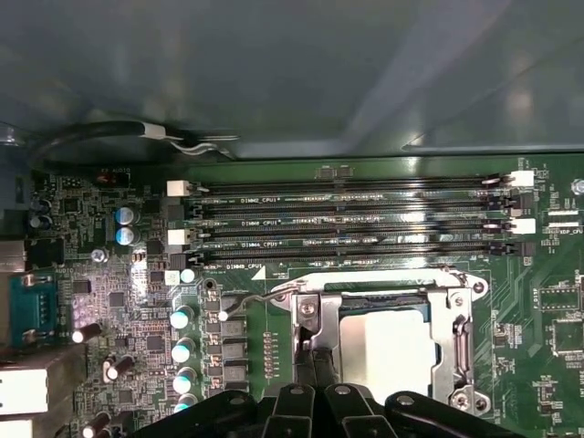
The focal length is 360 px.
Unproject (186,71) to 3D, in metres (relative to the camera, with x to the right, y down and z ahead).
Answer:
(-0.024, -0.035, 0.082)

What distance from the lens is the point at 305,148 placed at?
0.534 ft

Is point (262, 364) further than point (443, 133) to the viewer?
Yes

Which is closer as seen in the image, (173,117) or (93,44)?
(93,44)

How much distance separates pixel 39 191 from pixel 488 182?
20.8 cm

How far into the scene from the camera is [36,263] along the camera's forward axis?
0.148 m

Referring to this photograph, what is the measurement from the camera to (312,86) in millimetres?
91

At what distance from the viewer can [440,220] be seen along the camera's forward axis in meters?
0.169

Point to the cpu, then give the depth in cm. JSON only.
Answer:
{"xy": [388, 350], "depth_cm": 16.4}

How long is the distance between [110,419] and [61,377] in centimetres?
3.4

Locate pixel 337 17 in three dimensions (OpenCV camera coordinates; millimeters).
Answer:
(8, -35, 61)

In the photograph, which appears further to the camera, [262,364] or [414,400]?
[262,364]

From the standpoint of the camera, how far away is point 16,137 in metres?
0.113

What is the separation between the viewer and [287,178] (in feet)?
0.552

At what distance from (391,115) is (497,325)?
0.122 m

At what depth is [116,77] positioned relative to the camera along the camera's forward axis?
0.274 feet

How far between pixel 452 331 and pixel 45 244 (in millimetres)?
185

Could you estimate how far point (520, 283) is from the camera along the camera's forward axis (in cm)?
17.3
